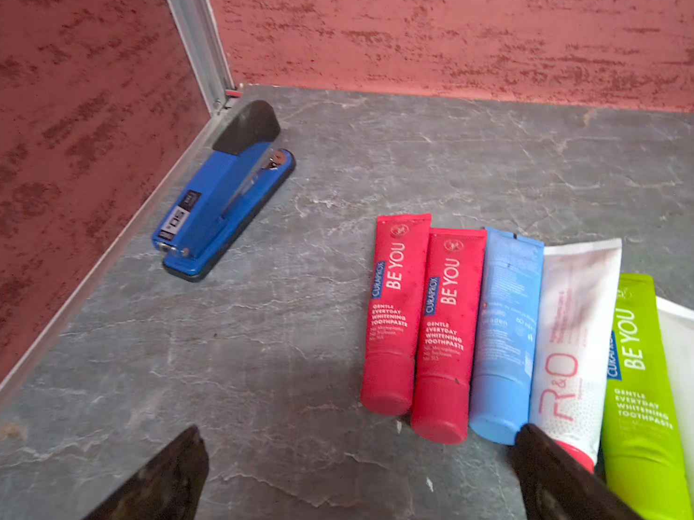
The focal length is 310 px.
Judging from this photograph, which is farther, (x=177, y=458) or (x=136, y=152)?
(x=136, y=152)

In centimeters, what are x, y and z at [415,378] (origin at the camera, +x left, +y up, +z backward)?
(-3.9, -6.2, -17.3)

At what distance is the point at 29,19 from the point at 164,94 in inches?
5.41

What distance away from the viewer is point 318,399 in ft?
0.613

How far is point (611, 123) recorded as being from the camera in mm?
343

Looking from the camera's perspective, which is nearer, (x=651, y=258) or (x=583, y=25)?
(x=651, y=258)

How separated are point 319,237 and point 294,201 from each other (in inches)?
1.99

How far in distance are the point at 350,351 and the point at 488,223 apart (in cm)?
15.9

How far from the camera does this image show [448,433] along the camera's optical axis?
0.503 feet

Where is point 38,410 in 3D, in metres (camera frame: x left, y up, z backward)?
(0.184, -0.084, -0.194)

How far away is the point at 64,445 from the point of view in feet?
0.595

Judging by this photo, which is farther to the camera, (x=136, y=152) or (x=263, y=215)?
(x=136, y=152)

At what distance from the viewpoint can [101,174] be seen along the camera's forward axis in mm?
325

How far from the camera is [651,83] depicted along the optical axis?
361mm

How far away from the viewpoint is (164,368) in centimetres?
20.5

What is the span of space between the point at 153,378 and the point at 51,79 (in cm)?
26.1

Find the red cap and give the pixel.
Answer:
[578,454]

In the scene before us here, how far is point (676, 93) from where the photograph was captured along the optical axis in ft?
1.189
